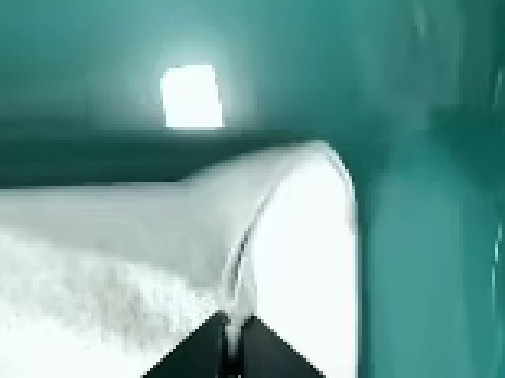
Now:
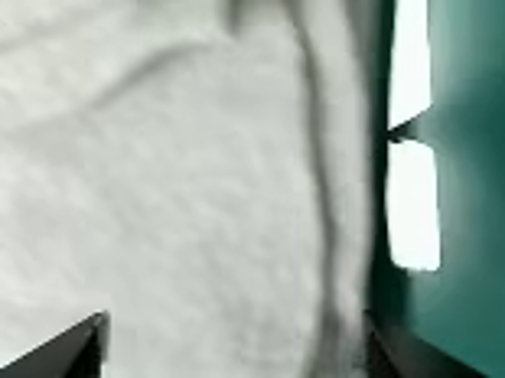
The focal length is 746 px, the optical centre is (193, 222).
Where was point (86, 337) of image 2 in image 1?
on the gripper
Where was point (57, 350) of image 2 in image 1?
on the gripper
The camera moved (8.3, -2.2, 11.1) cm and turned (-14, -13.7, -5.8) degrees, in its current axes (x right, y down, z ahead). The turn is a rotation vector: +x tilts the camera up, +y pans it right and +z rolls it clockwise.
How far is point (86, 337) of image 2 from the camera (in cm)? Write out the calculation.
In image 1: it moves with the camera, so can't triangulate
Estimated depth: about 15.3 cm
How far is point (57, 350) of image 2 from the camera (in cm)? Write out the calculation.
In image 1: it moves with the camera, so can't triangulate
Estimated depth: about 14.5 cm
